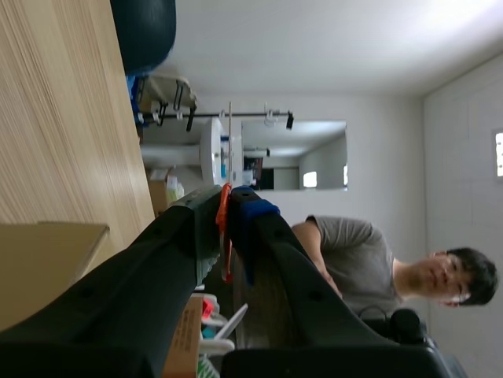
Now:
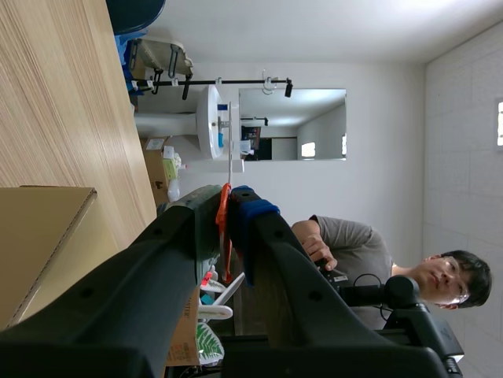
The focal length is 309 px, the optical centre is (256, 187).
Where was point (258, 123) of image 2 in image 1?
[261, 154]
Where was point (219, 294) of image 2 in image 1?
[221, 327]
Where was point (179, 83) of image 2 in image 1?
[183, 115]
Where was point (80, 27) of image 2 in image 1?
[95, 70]
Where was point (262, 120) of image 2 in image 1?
[264, 151]
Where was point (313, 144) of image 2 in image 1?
[314, 174]
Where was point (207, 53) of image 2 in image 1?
[212, 87]
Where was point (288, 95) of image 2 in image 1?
[289, 127]
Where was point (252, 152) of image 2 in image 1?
[254, 182]
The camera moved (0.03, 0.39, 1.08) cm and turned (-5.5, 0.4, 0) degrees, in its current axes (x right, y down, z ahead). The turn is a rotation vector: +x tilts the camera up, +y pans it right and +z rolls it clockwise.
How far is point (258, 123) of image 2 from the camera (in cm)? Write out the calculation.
In image 1: (261, 154)
Lens distortion: small
With the camera's turn undone = (261, 154) rotated by (5.5, -0.4, 0) degrees = (259, 124)
Shift in x = 259 - 258 = 1 px, too small to triangulate
Depth by eye ≈ 272.0 cm
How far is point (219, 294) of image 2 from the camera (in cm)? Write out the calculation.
In image 1: (221, 327)
Lens distortion: small
With the camera's turn undone = (221, 327) rotated by (5.5, -0.4, 0) degrees = (220, 293)
Shift in x = 220 - 219 = 1 px, too small to triangulate
Depth by eye ≈ 76.1 cm
